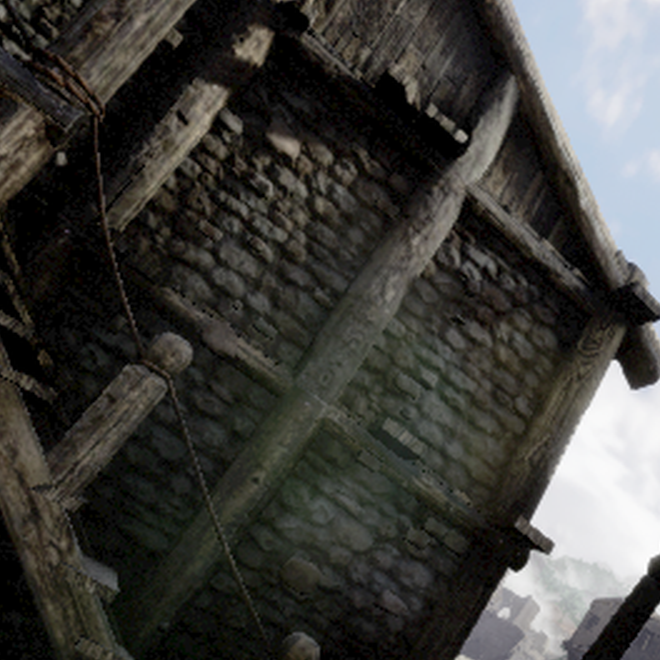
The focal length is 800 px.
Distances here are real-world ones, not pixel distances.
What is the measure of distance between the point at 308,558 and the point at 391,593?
89cm

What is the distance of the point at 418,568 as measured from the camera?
305 inches

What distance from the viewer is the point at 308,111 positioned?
8.49m

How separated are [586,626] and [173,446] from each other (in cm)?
3666

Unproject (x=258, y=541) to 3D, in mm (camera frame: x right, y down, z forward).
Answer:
(-630, 1975, 7410)

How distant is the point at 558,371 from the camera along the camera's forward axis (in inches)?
338

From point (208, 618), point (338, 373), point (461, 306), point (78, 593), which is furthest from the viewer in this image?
point (461, 306)

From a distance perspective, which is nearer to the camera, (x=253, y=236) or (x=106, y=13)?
(x=106, y=13)

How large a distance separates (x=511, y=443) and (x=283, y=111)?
13.3ft

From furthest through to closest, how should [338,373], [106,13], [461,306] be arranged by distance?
[461,306], [338,373], [106,13]

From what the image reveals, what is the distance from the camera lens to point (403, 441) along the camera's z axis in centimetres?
749

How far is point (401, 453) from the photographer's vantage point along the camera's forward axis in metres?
7.75

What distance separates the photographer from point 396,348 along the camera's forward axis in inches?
321

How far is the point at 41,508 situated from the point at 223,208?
3.80 metres

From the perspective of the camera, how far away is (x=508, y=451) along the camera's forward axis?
8.29m

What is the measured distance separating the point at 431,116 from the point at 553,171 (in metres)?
1.68

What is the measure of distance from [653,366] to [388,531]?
3708 mm

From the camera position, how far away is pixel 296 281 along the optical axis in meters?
8.06

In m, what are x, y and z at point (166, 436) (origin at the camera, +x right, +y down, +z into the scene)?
(-1.41, 0.99, 7.44)

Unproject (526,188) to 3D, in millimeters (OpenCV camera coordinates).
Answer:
(2232, -1545, 9010)

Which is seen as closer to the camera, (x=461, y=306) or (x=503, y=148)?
(x=461, y=306)

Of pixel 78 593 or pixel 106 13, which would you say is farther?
pixel 106 13

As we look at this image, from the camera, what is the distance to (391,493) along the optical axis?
7835 mm
